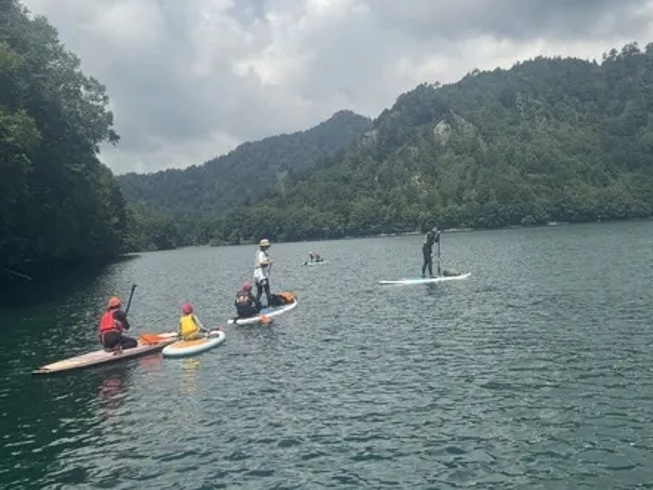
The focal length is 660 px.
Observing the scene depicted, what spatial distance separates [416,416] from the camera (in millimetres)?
16144

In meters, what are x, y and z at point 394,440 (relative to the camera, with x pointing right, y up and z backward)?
(1.51, -4.30, -14.69)

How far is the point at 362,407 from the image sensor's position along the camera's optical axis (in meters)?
17.3

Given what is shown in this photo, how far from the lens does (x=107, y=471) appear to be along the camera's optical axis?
549 inches

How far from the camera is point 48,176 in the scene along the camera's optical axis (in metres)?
74.9

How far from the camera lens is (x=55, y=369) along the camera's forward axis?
2357 cm

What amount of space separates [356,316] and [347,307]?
408cm

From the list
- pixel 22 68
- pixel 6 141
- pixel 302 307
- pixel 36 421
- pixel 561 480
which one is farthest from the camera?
pixel 22 68

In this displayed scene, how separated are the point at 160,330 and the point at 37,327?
7028mm

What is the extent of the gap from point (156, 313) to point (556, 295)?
24044mm

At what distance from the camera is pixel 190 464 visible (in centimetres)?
1407

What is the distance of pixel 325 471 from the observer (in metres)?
13.2

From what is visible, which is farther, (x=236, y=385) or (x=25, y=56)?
(x=25, y=56)

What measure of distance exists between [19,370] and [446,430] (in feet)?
56.0

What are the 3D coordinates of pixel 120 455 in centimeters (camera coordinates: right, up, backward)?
(-455, -465, -1492)

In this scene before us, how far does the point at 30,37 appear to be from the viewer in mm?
74957

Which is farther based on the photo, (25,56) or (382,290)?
(25,56)

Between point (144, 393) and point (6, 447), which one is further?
point (144, 393)

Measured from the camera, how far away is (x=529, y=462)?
508 inches

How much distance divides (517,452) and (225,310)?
96.1 feet

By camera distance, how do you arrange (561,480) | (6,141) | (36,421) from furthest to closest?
(6,141)
(36,421)
(561,480)

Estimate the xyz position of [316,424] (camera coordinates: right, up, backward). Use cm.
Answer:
(-24, -433, -1619)

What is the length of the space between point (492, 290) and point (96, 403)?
1055 inches
